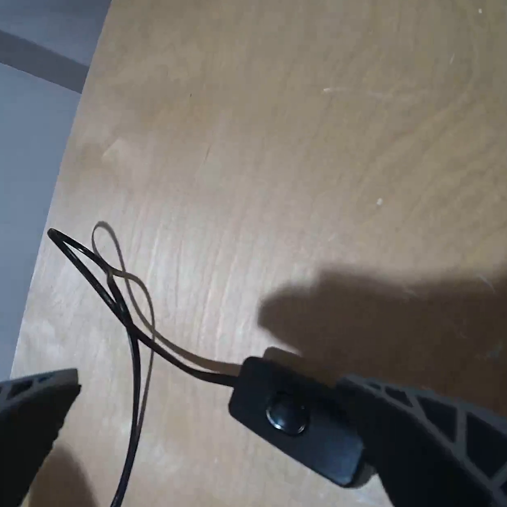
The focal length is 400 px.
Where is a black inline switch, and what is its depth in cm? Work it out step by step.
Location: (298, 418)
Endpoints: (284, 451), (325, 385)
Size in the image = sqrt((325 - 284)^2 + (451 - 385)^2) = 78 px
Physical size: about 2.7 cm
Distance from the camera = focal length * physical size / size in the image = 400 * 2.7 / 78 = 13.8 cm
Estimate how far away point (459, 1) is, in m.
0.120
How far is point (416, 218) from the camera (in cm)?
12.6
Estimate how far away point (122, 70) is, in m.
0.339
